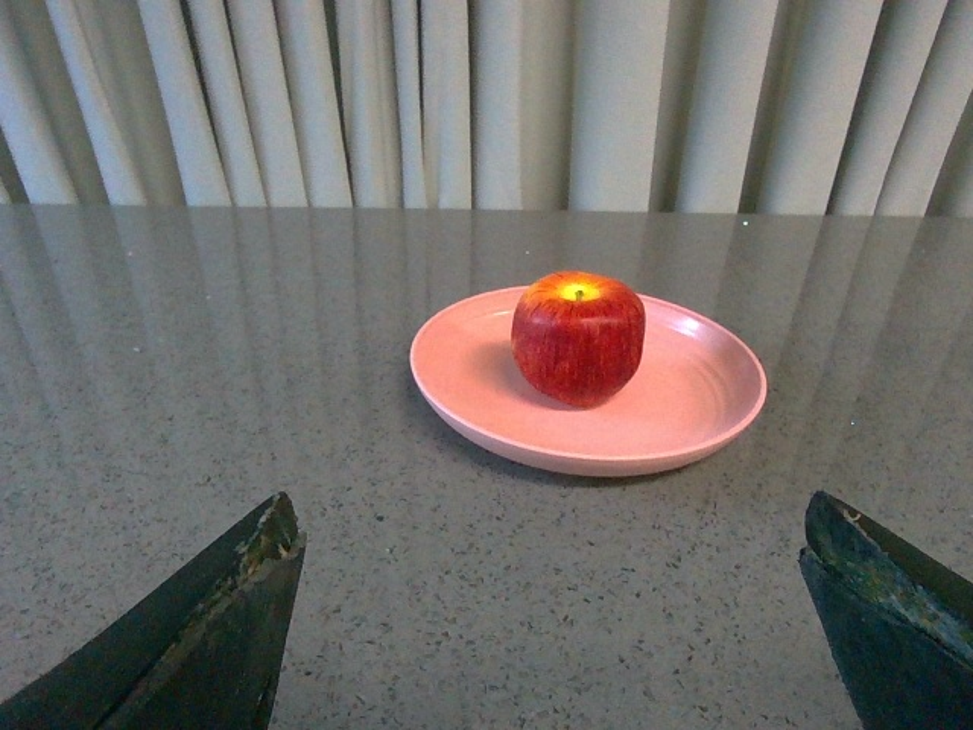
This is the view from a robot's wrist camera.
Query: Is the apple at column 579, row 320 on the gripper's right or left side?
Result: Right.
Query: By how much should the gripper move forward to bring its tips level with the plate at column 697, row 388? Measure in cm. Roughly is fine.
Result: 22 cm.
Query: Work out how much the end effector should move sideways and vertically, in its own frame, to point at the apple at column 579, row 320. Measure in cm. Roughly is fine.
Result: Right: 4 cm; down: 6 cm.
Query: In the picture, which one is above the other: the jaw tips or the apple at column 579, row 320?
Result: The apple at column 579, row 320.
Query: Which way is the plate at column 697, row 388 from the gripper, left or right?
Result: Right.
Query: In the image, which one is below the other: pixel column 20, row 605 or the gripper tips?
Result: Pixel column 20, row 605.
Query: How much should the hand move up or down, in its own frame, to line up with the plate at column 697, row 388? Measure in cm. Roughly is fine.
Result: Down: 11 cm.
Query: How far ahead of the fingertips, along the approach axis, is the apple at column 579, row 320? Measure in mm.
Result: 195 mm.
